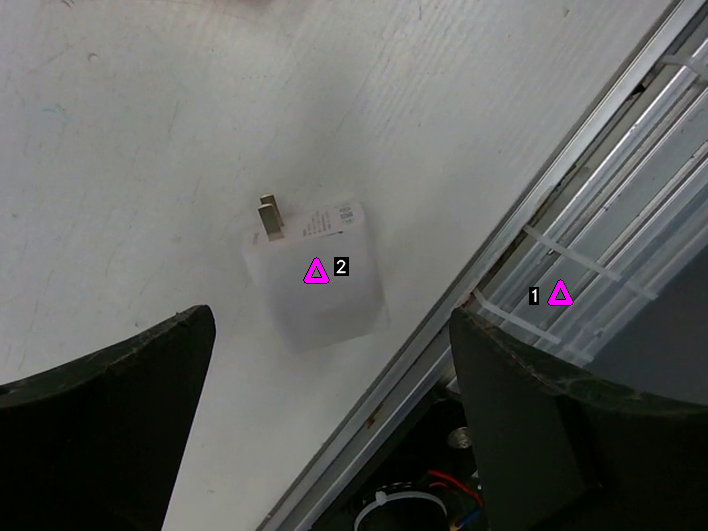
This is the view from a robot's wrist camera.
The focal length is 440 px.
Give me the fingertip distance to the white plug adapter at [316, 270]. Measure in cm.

3.9

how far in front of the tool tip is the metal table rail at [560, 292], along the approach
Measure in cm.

6.5

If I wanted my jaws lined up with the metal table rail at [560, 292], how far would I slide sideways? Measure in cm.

12.7 right

